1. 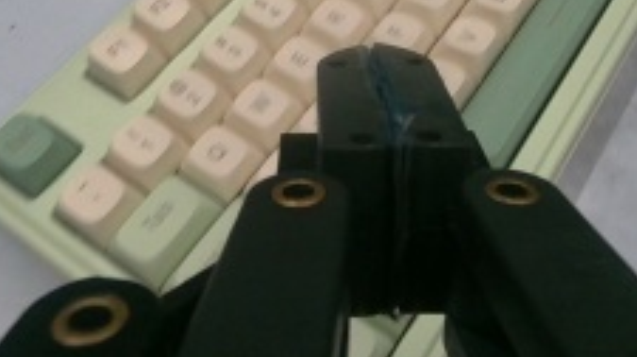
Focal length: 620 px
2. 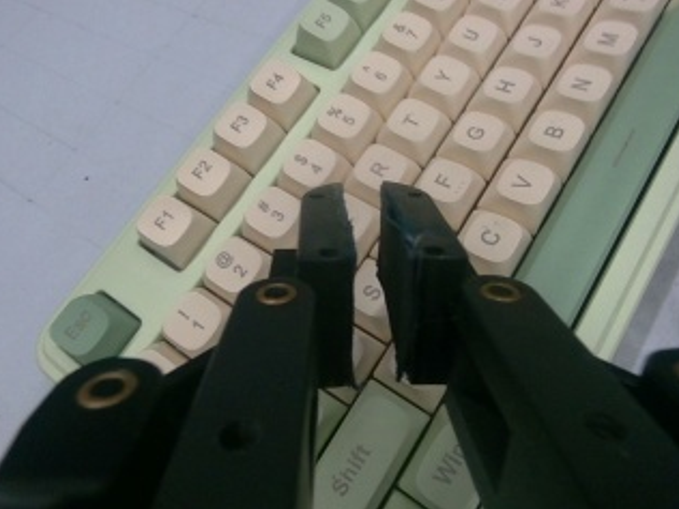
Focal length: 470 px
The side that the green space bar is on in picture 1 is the right.
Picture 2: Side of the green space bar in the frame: right.
